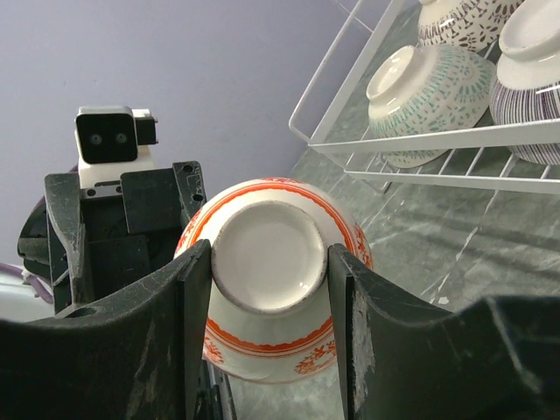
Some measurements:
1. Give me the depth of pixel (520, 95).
184 mm
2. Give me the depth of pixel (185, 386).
104 mm
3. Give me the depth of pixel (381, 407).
76 mm
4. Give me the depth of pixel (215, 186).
740 mm
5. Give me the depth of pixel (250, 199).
168 mm
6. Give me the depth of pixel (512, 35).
188 mm
